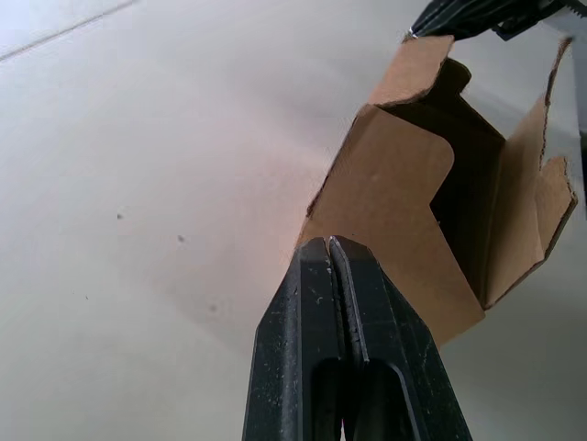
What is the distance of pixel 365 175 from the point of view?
0.106 m

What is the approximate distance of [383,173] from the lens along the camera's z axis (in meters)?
0.105

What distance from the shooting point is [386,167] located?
0.105 m

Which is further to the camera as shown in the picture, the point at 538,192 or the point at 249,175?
the point at 249,175

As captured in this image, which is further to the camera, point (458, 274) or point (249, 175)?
point (249, 175)

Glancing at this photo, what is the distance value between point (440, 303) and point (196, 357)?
9.7 centimetres

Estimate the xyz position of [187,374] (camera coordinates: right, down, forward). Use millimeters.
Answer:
(-42, 62, 143)

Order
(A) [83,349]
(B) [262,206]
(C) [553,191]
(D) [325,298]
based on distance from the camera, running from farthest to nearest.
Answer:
(B) [262,206] > (A) [83,349] > (C) [553,191] > (D) [325,298]

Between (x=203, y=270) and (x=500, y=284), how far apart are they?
4.82 inches

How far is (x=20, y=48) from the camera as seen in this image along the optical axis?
224 millimetres

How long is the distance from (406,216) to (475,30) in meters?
0.154

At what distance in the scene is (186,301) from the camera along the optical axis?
160mm

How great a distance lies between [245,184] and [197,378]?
106 mm

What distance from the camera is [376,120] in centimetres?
10.6

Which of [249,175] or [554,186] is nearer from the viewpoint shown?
[554,186]

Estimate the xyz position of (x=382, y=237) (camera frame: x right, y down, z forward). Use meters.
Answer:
(0.026, 0.005, 0.107)

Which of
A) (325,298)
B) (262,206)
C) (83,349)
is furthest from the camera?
(262,206)

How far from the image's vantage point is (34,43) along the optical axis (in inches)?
9.08

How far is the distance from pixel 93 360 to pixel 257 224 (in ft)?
0.315

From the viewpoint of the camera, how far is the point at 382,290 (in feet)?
0.225

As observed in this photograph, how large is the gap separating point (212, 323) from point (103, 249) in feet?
0.200

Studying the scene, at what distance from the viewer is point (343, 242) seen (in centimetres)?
8.4

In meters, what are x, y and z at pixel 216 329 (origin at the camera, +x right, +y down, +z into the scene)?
(-0.033, 0.048, 0.156)
